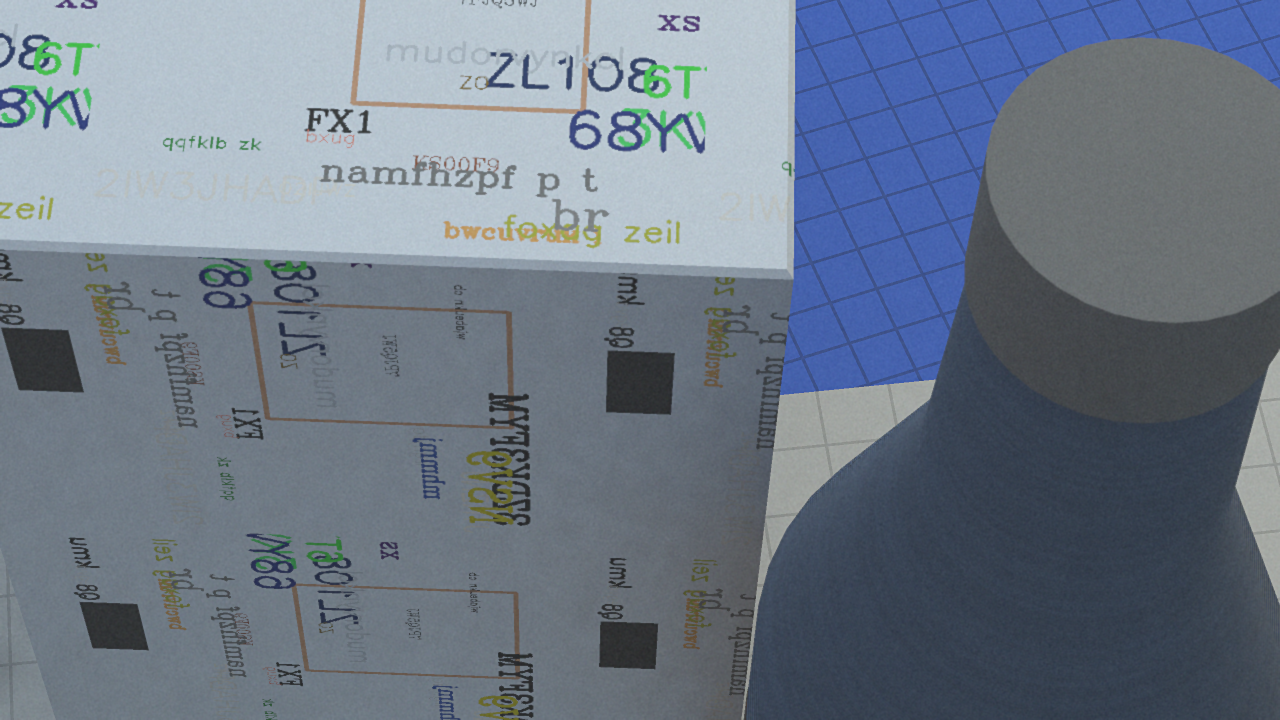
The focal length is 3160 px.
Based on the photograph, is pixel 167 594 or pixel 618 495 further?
pixel 167 594

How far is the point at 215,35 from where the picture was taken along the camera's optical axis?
0.356m

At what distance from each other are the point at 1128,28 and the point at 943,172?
1.88 inches

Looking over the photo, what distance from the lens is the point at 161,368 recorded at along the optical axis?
14.23 inches

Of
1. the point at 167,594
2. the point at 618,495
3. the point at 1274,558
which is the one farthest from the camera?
the point at 1274,558

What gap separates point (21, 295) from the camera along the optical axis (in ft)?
1.145

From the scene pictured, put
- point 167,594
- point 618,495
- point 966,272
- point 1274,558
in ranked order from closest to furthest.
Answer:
point 966,272, point 618,495, point 167,594, point 1274,558

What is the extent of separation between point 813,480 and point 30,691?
131 mm

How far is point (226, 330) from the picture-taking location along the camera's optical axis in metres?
0.354

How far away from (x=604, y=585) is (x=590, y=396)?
0.048 m

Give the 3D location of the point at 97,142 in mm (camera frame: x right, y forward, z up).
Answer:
(-60, 348, 24)

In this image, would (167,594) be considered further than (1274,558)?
No

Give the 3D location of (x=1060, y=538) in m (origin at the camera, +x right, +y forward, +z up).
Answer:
(0.040, 0.301, -0.017)

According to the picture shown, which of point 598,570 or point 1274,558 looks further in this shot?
point 1274,558

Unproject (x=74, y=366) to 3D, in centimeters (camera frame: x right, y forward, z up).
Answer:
(-6.5, 36.2, -0.1)

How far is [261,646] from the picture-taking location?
1.387 ft

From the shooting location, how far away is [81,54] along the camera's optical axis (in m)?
0.354

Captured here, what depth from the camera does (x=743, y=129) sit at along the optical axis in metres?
0.350

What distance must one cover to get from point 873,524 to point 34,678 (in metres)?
0.213

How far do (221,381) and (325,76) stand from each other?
1.50 inches

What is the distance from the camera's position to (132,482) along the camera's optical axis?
1.263 feet

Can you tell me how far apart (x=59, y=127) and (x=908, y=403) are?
0.705 ft

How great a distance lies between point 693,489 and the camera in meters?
0.382
